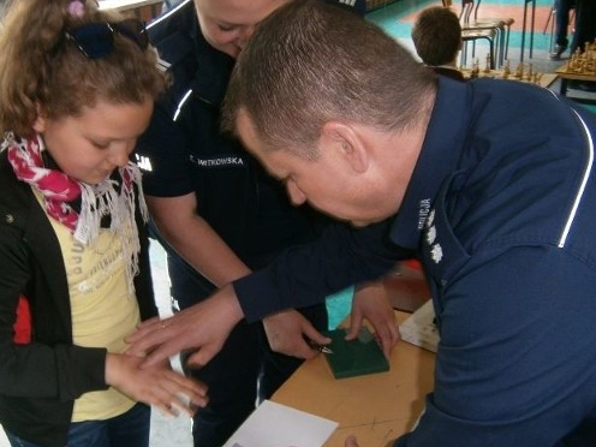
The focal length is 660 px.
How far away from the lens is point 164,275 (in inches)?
148

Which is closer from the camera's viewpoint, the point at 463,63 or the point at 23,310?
the point at 23,310

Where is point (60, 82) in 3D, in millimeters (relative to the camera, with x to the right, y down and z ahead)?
(-435, -258, 1203)

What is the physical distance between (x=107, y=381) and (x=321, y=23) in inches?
32.0

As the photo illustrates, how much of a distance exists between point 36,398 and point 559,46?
8.28m

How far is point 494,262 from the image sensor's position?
773 millimetres

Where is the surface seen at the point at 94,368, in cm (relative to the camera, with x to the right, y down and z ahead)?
(-40, 29, 129)

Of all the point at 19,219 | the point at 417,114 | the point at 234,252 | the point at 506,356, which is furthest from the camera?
the point at 234,252

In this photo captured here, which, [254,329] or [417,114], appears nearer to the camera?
[417,114]

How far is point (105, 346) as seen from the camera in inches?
56.6

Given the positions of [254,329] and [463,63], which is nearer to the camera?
[254,329]

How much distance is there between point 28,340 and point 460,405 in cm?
90

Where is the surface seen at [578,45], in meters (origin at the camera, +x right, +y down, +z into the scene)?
(3.11, -1.98, 7.46)

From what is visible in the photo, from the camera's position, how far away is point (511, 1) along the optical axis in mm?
11421

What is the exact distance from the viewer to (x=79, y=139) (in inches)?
49.0

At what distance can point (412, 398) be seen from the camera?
4.85ft

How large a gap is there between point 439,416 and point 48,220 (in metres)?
0.80

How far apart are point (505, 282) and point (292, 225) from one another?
3.73ft

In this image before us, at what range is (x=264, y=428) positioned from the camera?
55.1 inches

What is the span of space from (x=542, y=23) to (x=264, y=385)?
31.5ft

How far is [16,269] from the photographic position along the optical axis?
120 centimetres

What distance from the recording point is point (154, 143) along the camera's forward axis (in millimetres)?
1594

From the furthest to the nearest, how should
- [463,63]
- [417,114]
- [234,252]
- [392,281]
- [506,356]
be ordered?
[463,63] > [392,281] > [234,252] > [417,114] > [506,356]
